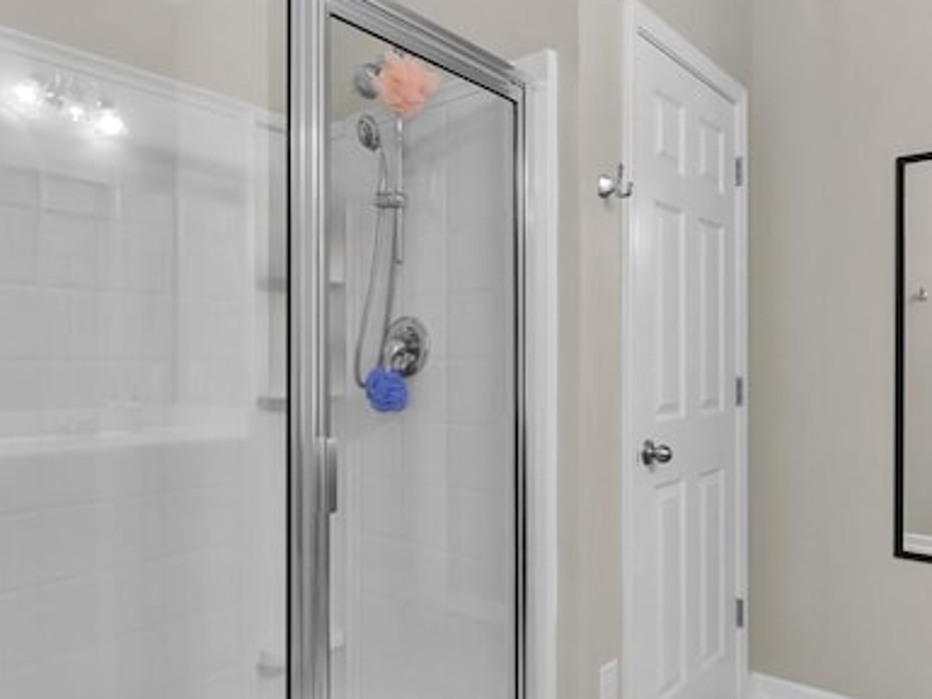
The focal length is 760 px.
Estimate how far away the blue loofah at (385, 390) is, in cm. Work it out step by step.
Edges: (385, 367), (385, 414)
True span ≈ 9.4 cm
Span in pixels = 414 - 367 = 47 px
Depth = focal length · true span / span in pixels = 760 · 9.4 / 47 = 152.0 cm
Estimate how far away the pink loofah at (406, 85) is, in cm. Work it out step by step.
Edges: (404, 54), (404, 118)
True span ≈ 12.5 cm
Span in pixels = 118 - 54 = 64 px
Depth = focal length · true span / span in pixels = 760 · 12.5 / 64 = 148.4 cm
